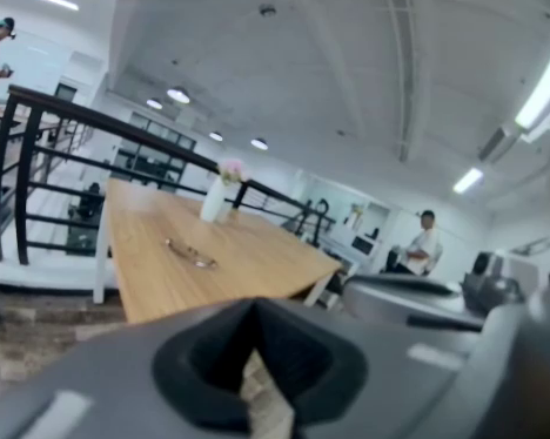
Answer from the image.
Report the depth value at the surface at x=384, y=113.
Answer:
3.18 m
How distant is the surface at x=240, y=110 from the surface at x=384, y=113?
Answer:
4.01 m
Along the viewing direction, how far away is the surface at x=268, y=120?
Answer:
5.08 m
Of the surface at x=343, y=126 and the surface at x=206, y=204, which is a longer way from the camera?
Answer:
The surface at x=343, y=126
What's the range from the camera to the surface at x=138, y=110?
Answer:
4.19 m
What's the length of the vector from the surface at x=206, y=204 to the surface at x=118, y=202?
Answer:
0.35 m
i need the depth for the surface at x=118, y=202
Answer:
0.45 m
distance from camera to the surface at x=240, y=110?
Answer:
4.88 m
